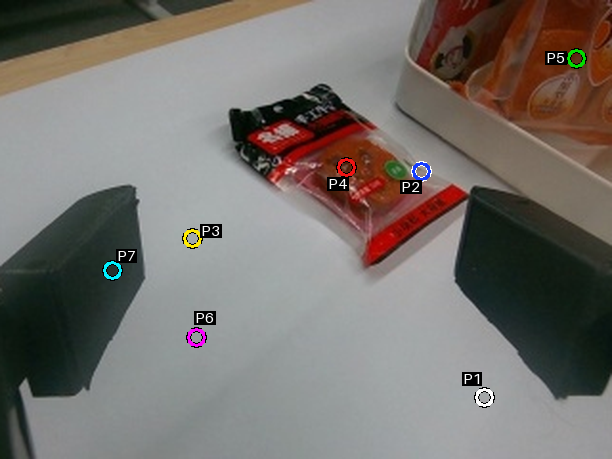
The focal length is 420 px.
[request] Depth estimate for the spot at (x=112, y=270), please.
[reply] 8.1 cm
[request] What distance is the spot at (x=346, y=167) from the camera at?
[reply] 28.3 cm
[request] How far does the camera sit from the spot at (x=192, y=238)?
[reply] 24.7 cm
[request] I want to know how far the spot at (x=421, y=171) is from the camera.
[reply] 30.0 cm
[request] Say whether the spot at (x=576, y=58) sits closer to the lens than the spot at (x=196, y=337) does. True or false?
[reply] false
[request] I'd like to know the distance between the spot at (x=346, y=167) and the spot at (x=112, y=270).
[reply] 21.9 cm
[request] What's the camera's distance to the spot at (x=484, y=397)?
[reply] 22.3 cm
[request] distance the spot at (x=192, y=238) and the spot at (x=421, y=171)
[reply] 16.6 cm
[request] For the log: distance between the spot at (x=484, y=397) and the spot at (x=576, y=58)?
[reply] 23.9 cm
